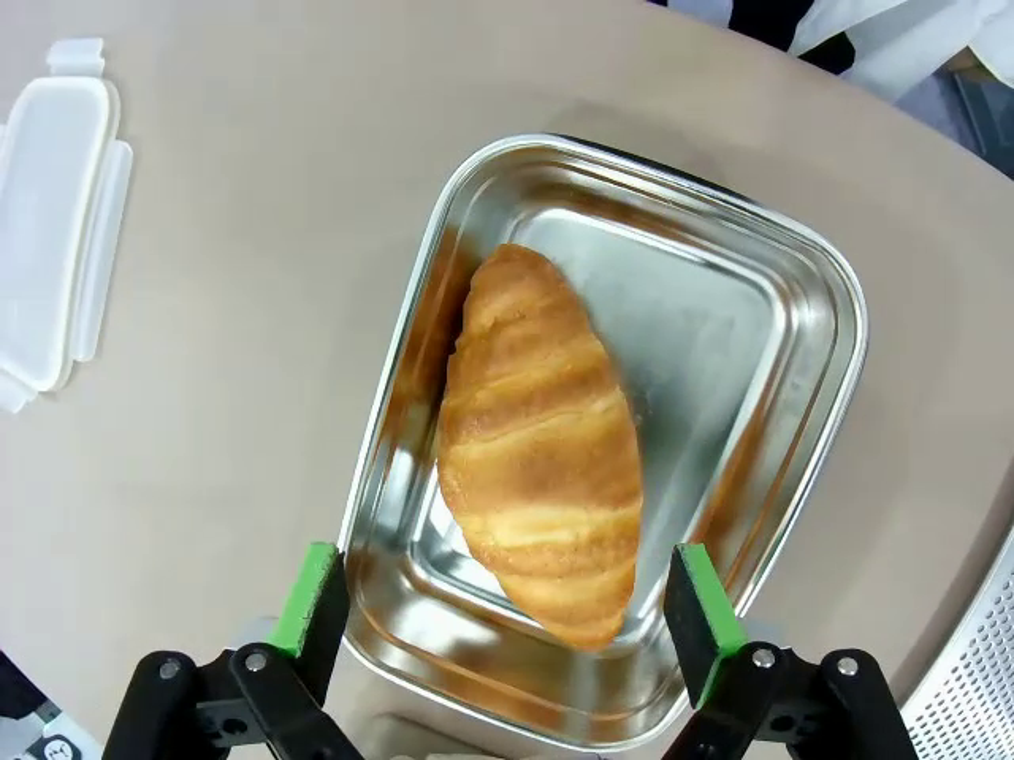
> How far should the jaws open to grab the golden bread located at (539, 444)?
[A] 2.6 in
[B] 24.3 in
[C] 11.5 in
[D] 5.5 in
A
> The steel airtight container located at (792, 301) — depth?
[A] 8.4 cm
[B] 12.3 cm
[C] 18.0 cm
C
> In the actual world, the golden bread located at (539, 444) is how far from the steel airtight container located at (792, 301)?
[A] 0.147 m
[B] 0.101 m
B
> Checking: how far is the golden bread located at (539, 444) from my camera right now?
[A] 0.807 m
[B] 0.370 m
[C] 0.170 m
C
